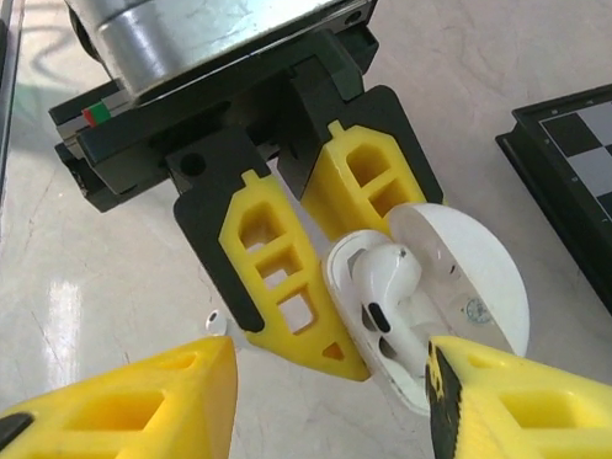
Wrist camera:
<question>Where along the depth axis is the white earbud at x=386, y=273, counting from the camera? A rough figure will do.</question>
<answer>~4 inches.</answer>
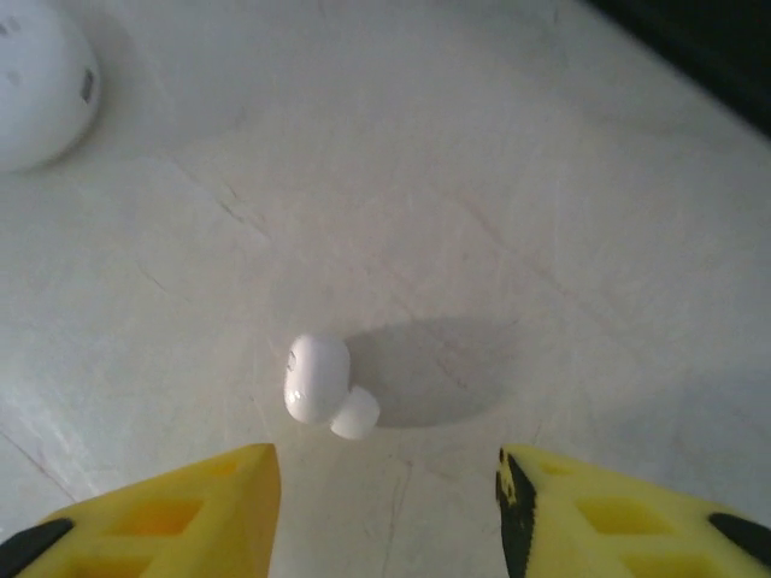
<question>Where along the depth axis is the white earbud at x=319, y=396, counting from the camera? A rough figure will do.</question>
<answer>~4 inches.</answer>
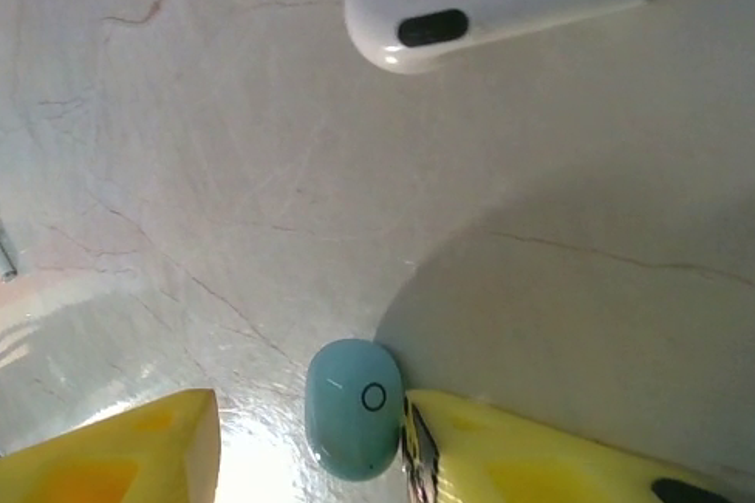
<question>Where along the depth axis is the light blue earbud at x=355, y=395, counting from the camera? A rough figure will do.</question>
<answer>~4 inches.</answer>
